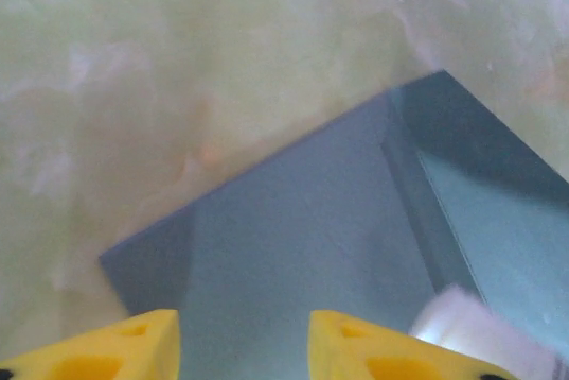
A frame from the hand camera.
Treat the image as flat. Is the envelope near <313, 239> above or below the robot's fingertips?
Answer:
Above
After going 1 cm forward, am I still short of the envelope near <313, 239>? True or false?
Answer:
True
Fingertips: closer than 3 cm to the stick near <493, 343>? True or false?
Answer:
False
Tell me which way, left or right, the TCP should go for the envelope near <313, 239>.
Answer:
Right
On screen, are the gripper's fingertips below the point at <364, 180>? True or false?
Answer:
True
